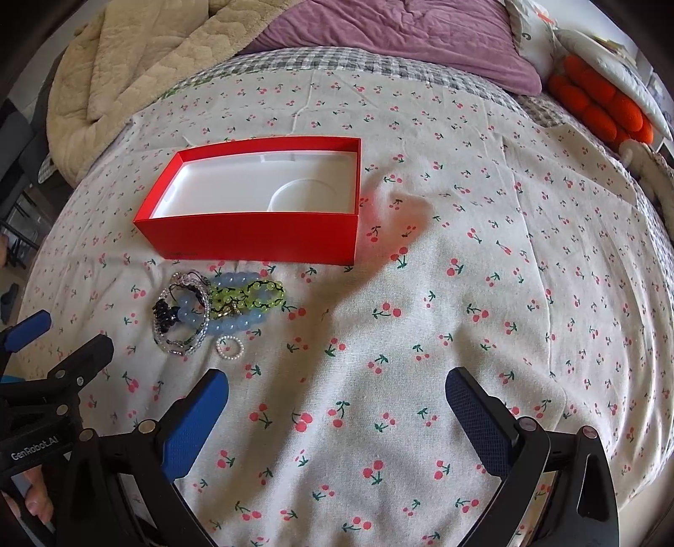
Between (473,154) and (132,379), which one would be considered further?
(473,154)

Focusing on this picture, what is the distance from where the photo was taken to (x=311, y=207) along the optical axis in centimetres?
17.8

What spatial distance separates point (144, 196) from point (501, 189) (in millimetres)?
428

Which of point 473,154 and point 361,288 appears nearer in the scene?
point 361,288

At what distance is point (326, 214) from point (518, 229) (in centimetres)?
20.8

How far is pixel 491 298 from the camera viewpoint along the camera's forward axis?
7.05 inches

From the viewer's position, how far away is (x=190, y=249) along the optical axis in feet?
0.62

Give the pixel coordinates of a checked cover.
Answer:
(379, 63)

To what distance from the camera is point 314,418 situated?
5.59 inches

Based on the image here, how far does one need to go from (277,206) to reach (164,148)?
27.6 cm

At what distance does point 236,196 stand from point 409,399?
196mm

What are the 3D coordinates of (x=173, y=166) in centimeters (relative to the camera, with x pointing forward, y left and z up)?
(18.7, 15.5, 12.2)

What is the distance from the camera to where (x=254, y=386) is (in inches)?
6.21

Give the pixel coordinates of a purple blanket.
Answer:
[400, 38]

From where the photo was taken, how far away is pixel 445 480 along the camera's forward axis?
0.423 feet

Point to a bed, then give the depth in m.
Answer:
[421, 294], 0.179 m

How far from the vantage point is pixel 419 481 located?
0.13 m

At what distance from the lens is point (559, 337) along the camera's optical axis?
0.17 m

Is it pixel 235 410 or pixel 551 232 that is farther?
pixel 551 232

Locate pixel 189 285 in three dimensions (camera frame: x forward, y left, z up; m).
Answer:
(0.190, 0.123, 0.009)
